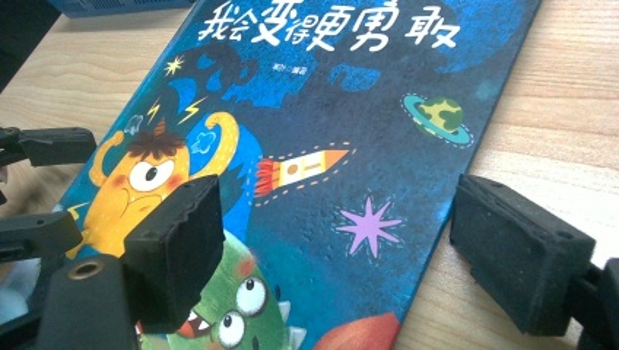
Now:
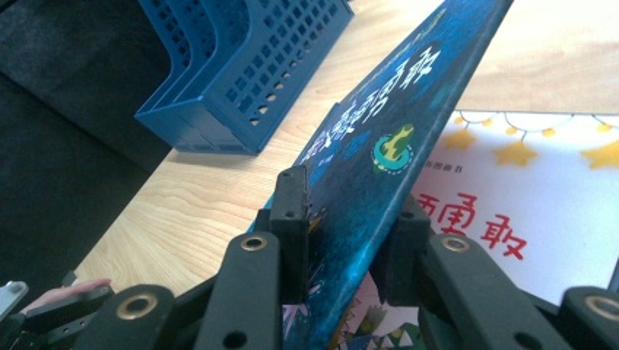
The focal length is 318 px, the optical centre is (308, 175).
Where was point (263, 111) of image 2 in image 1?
out of view
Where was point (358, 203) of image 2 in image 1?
on the gripper
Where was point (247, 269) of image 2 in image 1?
on the gripper
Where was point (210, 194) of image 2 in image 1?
[126, 64]
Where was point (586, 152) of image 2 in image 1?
out of view
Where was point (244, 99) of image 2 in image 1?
out of view
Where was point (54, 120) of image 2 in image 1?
out of view
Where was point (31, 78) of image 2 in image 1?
out of view
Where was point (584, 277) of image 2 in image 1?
out of view
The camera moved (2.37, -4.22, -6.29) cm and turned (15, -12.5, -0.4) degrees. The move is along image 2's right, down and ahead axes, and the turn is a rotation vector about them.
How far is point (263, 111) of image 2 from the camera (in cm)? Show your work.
In image 1: out of view, so can't triangulate
Depth ≈ 37.2 cm
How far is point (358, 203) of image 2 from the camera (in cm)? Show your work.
In image 1: it moves with the camera, so can't triangulate
Depth ≈ 8.9 cm
